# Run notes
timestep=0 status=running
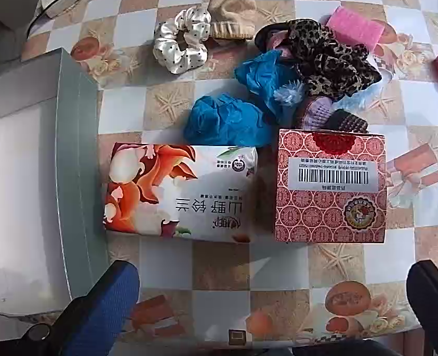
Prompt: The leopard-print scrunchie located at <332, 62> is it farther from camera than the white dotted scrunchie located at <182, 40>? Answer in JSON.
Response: {"estimate": false}

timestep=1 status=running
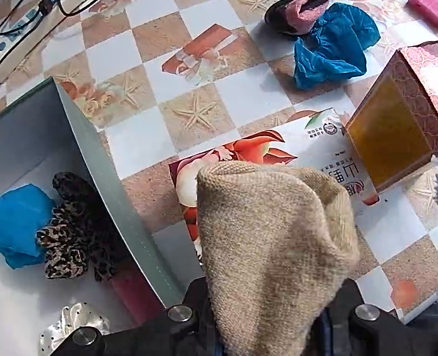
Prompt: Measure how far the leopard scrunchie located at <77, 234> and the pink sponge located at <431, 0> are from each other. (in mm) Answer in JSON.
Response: {"estimate_mm": 553}

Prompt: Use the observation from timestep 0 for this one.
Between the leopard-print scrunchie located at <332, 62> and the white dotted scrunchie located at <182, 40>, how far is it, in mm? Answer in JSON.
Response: {"estimate_mm": 202}

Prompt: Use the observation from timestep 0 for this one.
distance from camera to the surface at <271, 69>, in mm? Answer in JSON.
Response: {"estimate_mm": 325}

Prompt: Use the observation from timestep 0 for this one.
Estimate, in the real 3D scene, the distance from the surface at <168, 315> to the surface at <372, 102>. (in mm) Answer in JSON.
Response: {"estimate_mm": 361}

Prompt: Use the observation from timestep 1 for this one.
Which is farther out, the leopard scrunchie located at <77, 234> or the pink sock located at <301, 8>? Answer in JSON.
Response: {"estimate": "pink sock"}

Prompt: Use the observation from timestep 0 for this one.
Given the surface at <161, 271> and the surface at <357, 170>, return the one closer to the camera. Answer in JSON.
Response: {"estimate": "surface at <357, 170>"}

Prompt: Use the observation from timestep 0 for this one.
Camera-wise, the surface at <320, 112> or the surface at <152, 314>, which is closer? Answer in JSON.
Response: {"estimate": "surface at <320, 112>"}

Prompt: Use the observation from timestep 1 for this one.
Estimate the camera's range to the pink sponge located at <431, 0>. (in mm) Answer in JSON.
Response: {"estimate_mm": 352}

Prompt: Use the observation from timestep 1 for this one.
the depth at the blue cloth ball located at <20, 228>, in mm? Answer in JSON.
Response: {"estimate_mm": 243}

